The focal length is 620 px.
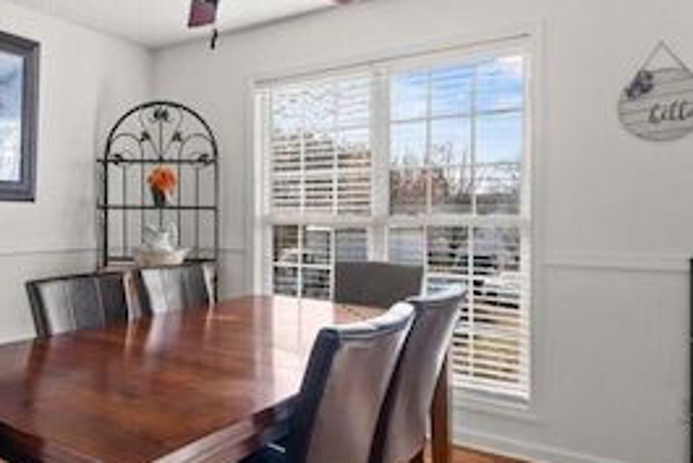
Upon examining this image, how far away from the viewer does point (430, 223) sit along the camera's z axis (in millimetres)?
3650

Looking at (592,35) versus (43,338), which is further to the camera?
(592,35)

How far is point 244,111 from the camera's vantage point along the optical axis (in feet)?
13.4

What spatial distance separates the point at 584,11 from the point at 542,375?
5.62ft

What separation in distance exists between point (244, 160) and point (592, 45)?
78.5 inches

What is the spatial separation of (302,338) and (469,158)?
1.70m

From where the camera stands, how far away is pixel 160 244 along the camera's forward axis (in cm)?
373

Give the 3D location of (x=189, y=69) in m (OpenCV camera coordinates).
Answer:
(-1.16, -1.16, 4.26)

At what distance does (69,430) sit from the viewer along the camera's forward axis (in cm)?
117

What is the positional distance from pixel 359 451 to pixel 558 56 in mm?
2303

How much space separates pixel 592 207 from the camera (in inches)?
129

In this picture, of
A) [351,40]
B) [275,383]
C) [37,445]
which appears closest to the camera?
[37,445]

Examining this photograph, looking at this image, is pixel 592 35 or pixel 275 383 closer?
pixel 275 383

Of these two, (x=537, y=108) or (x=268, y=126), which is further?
(x=268, y=126)

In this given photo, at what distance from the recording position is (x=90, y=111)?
3.88 m

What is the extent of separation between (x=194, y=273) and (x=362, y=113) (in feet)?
4.80

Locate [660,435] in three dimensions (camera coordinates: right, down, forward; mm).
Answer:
(1246, 870, 3144)

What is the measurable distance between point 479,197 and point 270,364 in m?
1.99

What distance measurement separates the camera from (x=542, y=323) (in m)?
3.37

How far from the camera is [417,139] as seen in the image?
12.0ft

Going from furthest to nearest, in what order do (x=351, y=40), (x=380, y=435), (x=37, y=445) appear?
(x=351, y=40), (x=380, y=435), (x=37, y=445)

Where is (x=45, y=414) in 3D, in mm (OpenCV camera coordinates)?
(-662, 404, 1238)

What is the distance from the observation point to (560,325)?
3331 mm
